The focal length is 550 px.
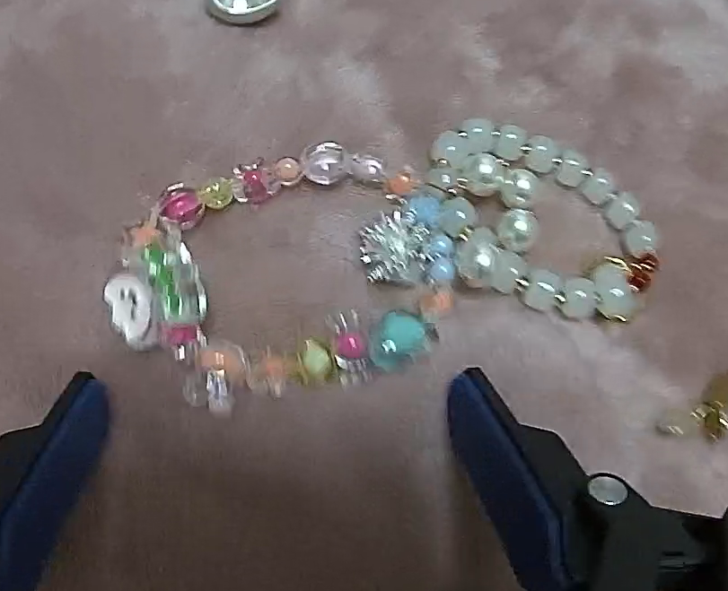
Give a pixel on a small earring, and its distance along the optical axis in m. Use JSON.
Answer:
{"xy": [706, 407], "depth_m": 0.130}

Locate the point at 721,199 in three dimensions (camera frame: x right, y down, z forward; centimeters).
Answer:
(11.9, -2.7, 15.2)

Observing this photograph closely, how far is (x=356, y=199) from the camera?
13.9cm

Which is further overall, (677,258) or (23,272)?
(677,258)

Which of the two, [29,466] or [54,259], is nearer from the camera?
[29,466]

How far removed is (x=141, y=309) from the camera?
0.12m

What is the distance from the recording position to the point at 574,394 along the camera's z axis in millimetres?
129

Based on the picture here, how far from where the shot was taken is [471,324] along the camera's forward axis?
0.432 ft

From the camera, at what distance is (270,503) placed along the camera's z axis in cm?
10.7

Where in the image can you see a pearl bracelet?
(545,229)

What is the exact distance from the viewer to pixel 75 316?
0.376ft

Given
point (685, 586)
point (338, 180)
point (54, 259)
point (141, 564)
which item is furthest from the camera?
point (338, 180)

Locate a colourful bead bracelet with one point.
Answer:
(267, 273)

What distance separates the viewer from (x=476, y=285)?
136mm

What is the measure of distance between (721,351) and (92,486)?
165mm

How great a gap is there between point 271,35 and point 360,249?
0.08 m

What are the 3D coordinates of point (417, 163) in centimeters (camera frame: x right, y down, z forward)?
(1.5, -3.5, 14.5)

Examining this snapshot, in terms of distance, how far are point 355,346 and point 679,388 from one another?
0.298ft

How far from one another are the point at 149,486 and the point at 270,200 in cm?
7.4

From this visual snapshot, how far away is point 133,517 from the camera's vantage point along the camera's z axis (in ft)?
0.33
